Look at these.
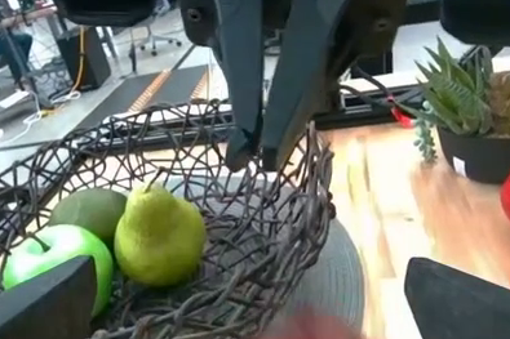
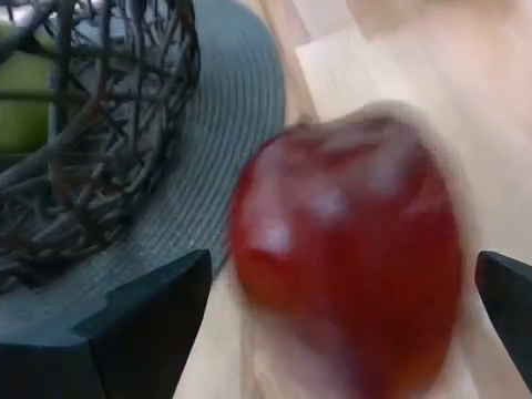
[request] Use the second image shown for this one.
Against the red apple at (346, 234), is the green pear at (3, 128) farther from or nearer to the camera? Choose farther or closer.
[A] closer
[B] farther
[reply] B
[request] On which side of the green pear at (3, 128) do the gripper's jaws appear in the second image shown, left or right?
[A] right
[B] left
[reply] A
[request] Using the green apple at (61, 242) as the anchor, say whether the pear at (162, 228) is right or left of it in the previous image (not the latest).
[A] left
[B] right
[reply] B
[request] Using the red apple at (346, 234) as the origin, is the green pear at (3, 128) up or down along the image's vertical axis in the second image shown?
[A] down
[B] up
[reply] B
